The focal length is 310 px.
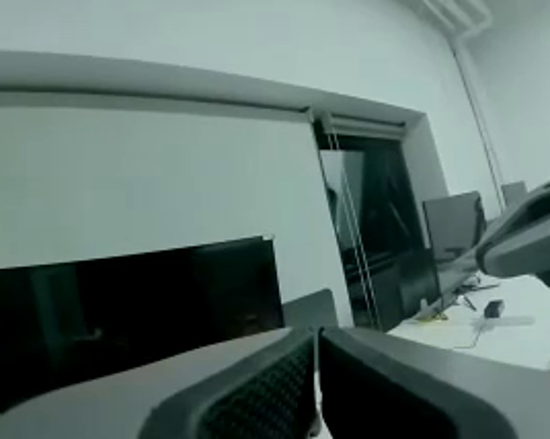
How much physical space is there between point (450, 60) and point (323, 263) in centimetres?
246.2

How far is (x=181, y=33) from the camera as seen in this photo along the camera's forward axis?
942mm

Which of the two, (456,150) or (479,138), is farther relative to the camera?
(479,138)

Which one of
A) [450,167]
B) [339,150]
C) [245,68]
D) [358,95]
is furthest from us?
[450,167]

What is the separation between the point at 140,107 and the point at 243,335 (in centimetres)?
80.2

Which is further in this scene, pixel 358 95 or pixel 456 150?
pixel 456 150

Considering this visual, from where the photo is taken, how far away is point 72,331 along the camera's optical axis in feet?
1.755

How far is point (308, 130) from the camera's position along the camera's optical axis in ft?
4.582

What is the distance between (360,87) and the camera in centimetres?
143.9

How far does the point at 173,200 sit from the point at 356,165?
1062 millimetres

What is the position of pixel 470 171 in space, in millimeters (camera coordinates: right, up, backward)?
(1508, 346, -2079)

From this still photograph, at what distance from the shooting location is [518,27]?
6.978 ft

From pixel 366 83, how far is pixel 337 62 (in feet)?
0.702

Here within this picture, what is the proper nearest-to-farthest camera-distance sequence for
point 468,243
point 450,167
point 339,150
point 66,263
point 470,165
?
point 66,263 → point 468,243 → point 339,150 → point 450,167 → point 470,165

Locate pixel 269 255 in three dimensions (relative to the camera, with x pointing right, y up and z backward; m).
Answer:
(-0.013, -0.087, -0.757)

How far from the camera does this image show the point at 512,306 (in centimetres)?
95.7

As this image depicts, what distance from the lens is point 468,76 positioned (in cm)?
244.1

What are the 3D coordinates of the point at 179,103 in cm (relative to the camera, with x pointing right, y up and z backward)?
(-35.7, 41.5, -107.4)

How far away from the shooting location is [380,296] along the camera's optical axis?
1.569 metres

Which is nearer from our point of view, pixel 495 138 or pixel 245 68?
pixel 245 68

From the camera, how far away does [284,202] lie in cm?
124.6

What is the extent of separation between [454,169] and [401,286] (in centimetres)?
118.1

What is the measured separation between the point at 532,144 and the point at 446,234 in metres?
2.184
